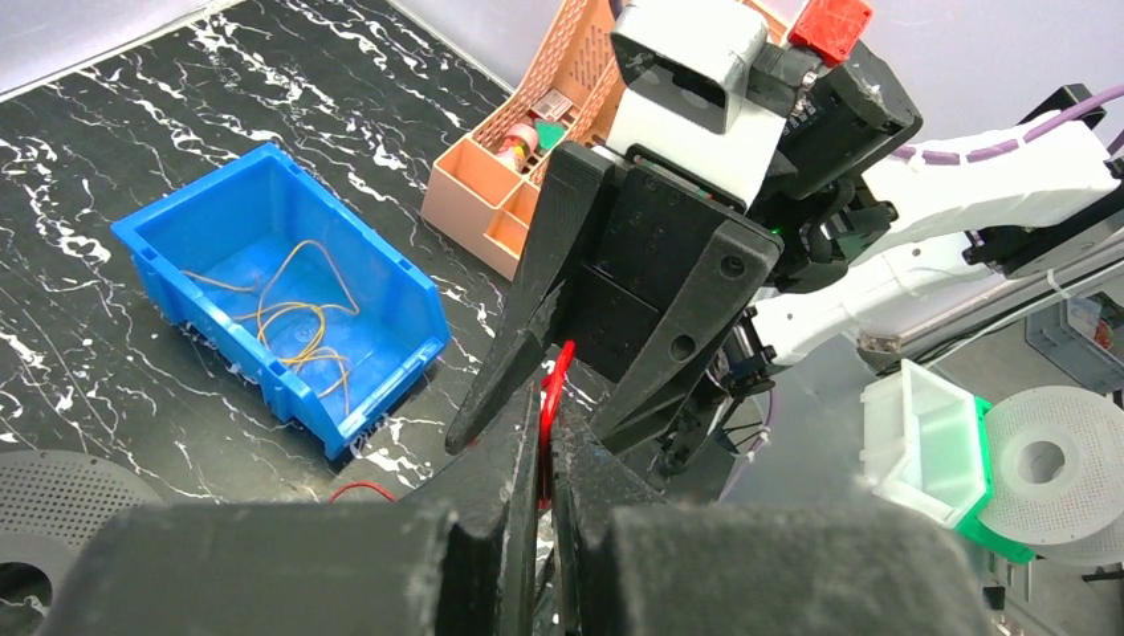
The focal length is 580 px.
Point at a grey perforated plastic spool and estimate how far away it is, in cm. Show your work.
Location: (1055, 510)
Endpoints: (1051, 387), (1051, 545)
Span in the image = 545 - 387 = 158 px
True span ≈ 19.2 cm
Depth = focal length · true span / span in the image = 580 · 19.2 / 158 = 70.5 cm
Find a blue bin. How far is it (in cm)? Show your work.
Location: (220, 232)
Endpoints: (177, 191), (403, 392)
Span in the image = √((403 - 177)² + (392 - 191)²) = 302 px
True span ≈ 24.9 cm
Depth = focal length · true span / span in the image = 580 · 24.9 / 302 = 47.8 cm
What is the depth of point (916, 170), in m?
0.337
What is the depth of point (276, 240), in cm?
59.2
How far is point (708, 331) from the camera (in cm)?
19.9
